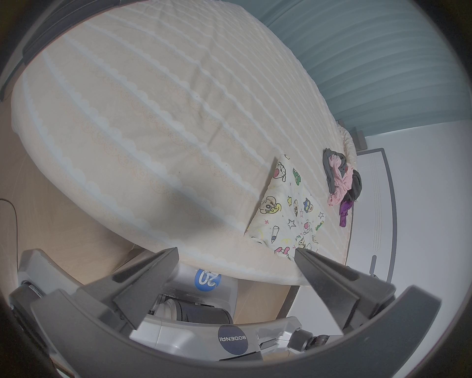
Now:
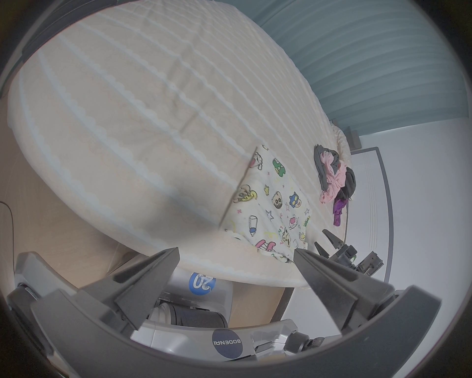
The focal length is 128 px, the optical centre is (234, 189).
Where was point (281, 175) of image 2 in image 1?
[298, 183]
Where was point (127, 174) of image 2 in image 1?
[160, 188]
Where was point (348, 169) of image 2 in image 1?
[354, 172]
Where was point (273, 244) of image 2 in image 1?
[288, 248]
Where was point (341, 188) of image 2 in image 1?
[348, 191]
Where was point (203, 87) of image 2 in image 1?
[224, 97]
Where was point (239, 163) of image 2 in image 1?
[259, 172]
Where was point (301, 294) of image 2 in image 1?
[306, 292]
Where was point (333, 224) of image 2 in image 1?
[339, 225]
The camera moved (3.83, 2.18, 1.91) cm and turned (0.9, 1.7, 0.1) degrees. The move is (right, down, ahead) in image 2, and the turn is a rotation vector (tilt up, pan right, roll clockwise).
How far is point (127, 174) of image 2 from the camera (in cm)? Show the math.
Same point in image 1: (160, 188)
Lens distortion: too large to triangulate
Depth ≈ 14.3 cm
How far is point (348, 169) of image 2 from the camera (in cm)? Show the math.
Same point in image 1: (354, 172)
Lens distortion: too large to triangulate
Depth ≈ 63.1 cm
